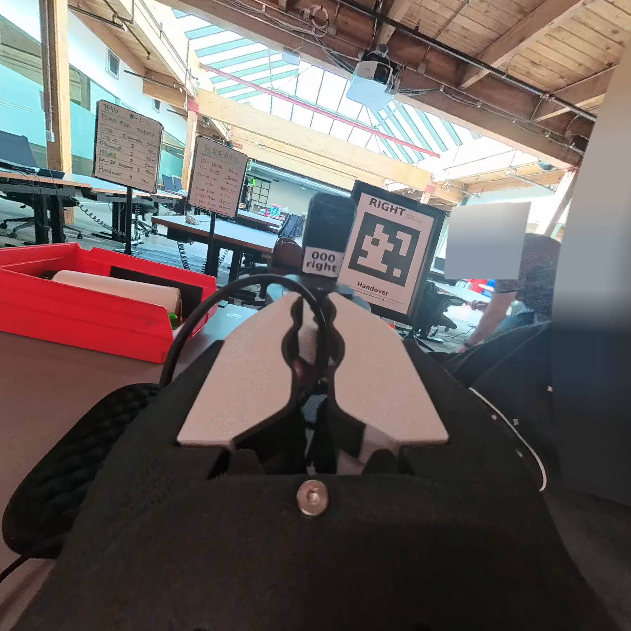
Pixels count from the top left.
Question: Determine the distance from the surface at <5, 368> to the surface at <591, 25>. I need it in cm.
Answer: 480 cm

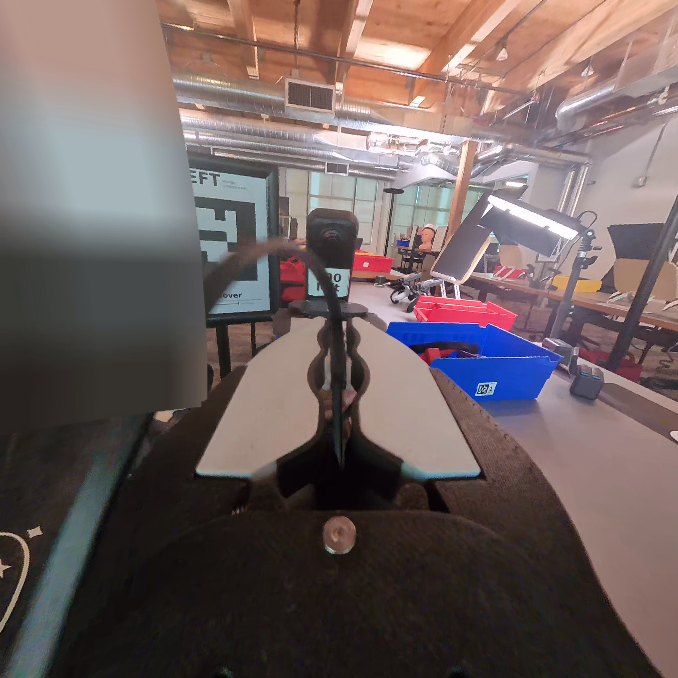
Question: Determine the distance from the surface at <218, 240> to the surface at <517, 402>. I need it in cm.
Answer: 68 cm

